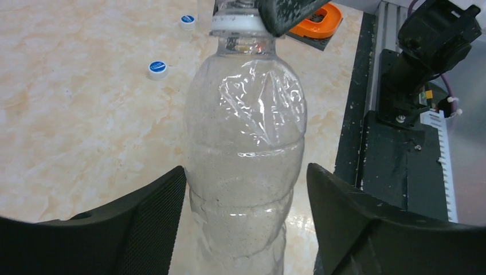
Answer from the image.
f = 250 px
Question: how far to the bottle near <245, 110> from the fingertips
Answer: 2.4 inches

